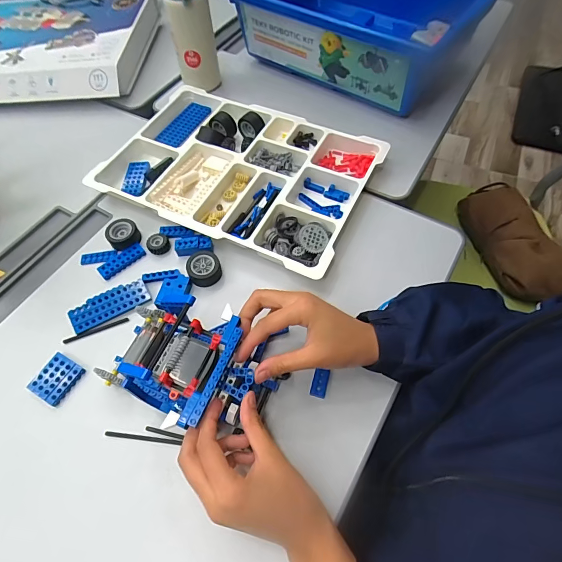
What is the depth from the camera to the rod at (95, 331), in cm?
44.5
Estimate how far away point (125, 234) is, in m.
0.495
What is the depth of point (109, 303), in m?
0.448
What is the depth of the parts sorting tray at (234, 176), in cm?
55.8
